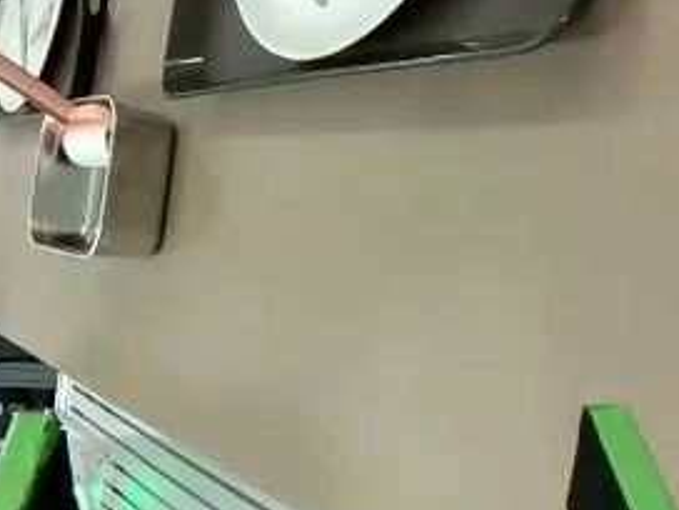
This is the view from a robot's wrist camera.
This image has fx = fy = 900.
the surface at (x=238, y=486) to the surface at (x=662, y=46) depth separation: 50.4 cm
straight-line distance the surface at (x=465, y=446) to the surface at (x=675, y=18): 21.0 cm
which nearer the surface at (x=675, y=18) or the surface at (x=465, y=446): the surface at (x=675, y=18)
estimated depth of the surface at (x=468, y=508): 40.4 cm
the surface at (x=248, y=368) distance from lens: 56.6 cm
